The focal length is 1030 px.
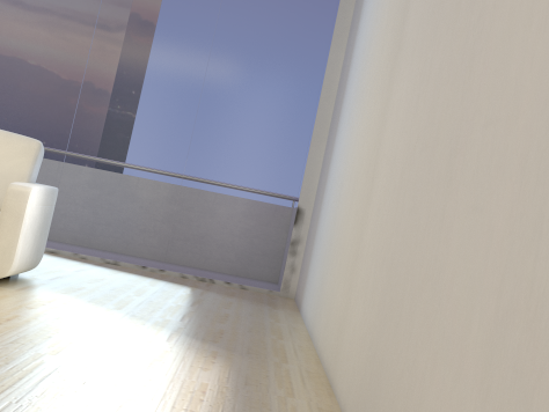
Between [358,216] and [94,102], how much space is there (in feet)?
15.6

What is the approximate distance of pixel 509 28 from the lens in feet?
7.15

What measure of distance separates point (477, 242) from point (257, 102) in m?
6.97

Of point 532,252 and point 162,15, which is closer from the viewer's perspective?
point 532,252

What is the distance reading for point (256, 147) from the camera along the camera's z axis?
353 inches

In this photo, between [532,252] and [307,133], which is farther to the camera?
[307,133]

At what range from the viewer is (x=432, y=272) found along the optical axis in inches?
100

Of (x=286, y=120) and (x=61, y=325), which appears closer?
(x=61, y=325)

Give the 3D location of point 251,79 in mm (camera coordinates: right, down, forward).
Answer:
(-196, -1105, 8969)

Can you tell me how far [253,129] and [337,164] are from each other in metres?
2.21

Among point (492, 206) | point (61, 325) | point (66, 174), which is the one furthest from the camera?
point (66, 174)

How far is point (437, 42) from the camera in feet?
10.7

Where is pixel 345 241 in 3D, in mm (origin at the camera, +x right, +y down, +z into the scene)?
(355, 175, 5122)

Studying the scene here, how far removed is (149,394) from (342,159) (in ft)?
10.7

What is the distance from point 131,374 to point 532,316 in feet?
8.13

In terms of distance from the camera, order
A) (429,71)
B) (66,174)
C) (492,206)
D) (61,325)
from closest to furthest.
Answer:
1. (492,206)
2. (429,71)
3. (61,325)
4. (66,174)

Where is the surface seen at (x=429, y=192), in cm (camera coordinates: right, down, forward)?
(43, -4, 283)

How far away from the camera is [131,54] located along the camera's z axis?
29.4 feet

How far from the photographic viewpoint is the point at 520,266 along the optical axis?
5.64 ft

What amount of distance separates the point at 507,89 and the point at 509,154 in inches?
7.3

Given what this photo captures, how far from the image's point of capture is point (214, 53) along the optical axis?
29.4 ft

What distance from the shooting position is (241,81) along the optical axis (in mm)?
8969

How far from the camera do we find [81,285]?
6712mm
